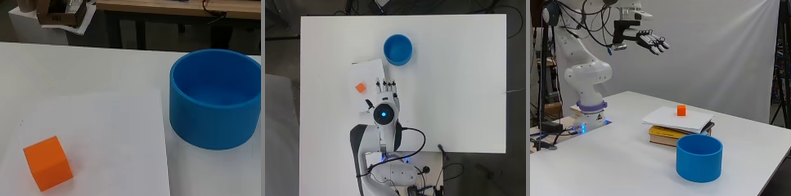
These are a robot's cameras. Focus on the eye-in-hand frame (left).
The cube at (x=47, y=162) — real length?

About 5.6 centimetres, I think.

